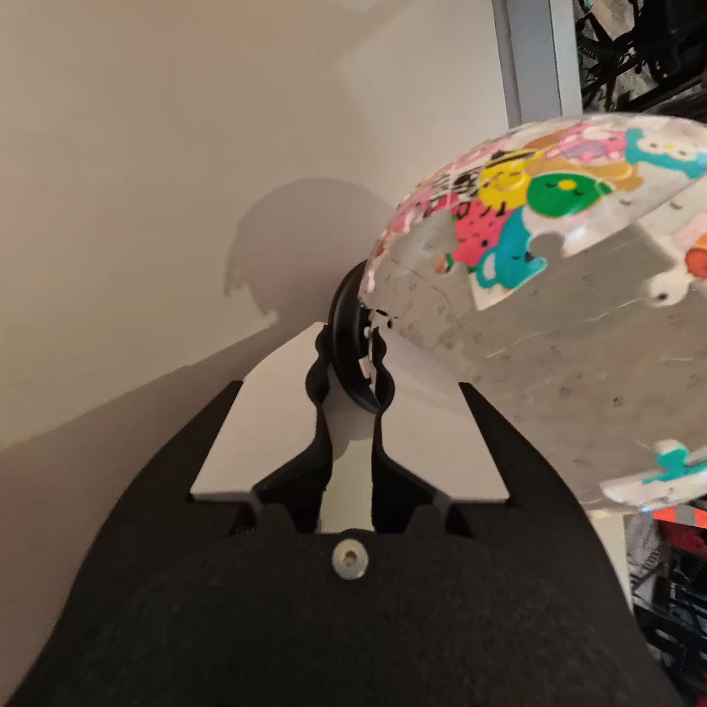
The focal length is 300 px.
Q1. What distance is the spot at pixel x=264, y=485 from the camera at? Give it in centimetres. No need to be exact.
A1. Around 6 centimetres.

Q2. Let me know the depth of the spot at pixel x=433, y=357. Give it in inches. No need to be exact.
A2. 3 inches from the camera.

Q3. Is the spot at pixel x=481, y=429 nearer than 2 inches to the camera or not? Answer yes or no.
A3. No.

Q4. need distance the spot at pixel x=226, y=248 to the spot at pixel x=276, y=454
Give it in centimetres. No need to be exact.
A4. 9 centimetres or so.

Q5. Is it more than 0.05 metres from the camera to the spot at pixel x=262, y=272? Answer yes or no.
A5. Yes.

